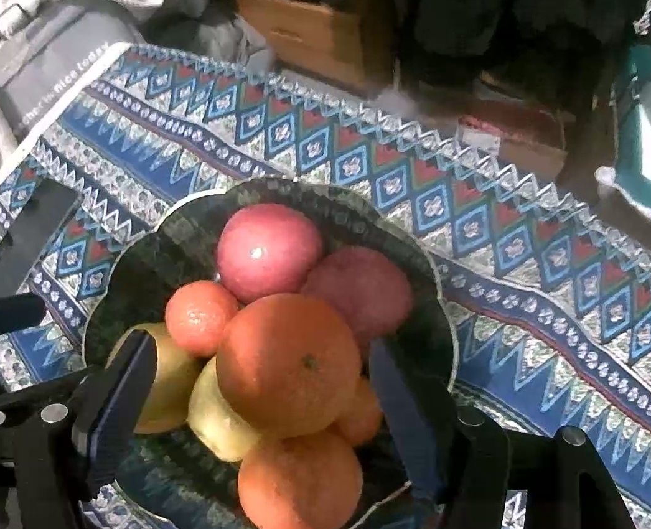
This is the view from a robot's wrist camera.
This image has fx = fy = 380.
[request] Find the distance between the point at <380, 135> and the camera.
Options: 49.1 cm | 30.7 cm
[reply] 30.7 cm
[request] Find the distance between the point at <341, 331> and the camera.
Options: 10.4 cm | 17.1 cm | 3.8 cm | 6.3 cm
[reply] 17.1 cm
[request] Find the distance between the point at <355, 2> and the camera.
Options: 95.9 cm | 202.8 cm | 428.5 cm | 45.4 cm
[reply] 45.4 cm
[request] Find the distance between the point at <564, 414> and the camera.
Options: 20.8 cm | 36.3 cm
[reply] 20.8 cm
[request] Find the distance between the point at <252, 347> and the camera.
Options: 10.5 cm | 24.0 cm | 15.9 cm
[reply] 15.9 cm
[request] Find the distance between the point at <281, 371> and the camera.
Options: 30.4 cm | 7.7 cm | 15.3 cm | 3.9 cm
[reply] 15.3 cm
